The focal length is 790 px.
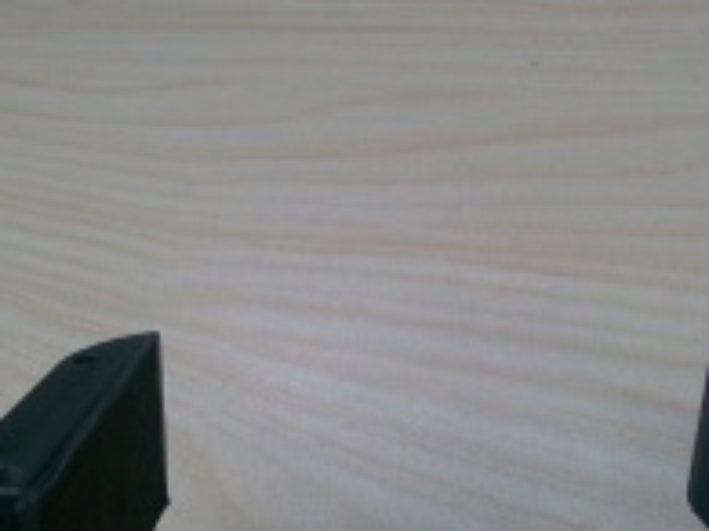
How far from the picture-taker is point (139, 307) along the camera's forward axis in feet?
0.588

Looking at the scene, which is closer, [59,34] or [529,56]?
[529,56]

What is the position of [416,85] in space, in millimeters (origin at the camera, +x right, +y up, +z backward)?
(16, 47, -213)

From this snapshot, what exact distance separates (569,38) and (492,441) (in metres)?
0.123

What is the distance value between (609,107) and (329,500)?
0.370 ft

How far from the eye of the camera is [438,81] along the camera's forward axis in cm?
21.2

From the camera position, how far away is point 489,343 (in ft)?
0.481

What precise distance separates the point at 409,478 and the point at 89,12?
0.807 ft

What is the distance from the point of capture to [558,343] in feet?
0.468

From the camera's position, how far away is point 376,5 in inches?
9.80

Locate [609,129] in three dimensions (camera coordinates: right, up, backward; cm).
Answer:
(5.7, 3.0, -18.1)

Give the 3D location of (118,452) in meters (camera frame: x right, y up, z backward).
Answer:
(-0.025, -0.020, -0.082)

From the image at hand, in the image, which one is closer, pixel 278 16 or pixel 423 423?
pixel 423 423

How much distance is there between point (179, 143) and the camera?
0.732 ft

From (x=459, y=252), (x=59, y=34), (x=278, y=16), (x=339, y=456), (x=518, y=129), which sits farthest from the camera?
(x=59, y=34)

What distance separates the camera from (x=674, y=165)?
0.549ft

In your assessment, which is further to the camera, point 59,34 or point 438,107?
point 59,34

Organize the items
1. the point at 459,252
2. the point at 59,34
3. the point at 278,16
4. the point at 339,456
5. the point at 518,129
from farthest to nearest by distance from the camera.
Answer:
the point at 59,34 > the point at 278,16 > the point at 518,129 > the point at 459,252 > the point at 339,456

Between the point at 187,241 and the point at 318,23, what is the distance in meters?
0.096

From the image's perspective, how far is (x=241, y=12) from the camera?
271mm

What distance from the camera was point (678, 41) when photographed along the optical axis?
197 millimetres

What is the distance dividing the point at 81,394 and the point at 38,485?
1.7 centimetres

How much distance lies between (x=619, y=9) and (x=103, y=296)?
0.151 metres
